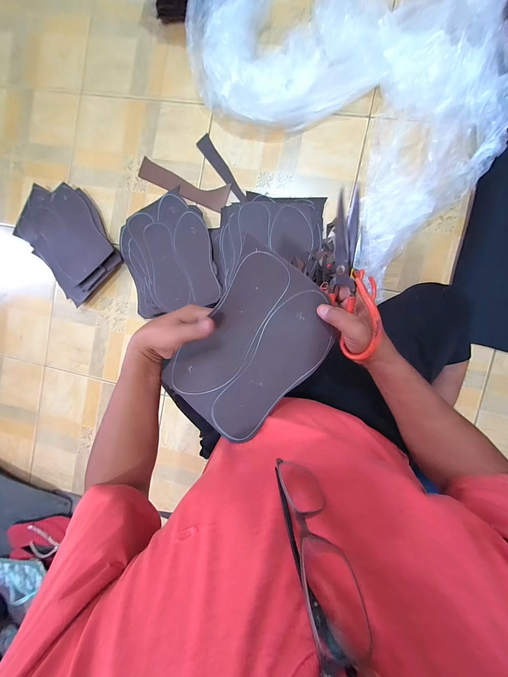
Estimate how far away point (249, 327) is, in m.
0.320
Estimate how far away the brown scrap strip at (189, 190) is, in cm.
63.5
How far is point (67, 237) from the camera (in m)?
0.654
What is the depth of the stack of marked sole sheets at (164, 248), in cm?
62.9
